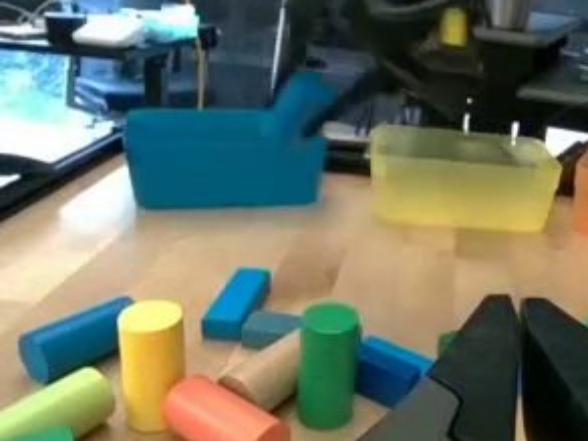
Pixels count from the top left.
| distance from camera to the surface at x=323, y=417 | 13.9 in |
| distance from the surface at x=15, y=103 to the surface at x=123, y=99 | 29.1 in |
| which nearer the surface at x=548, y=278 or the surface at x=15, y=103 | the surface at x=548, y=278 |
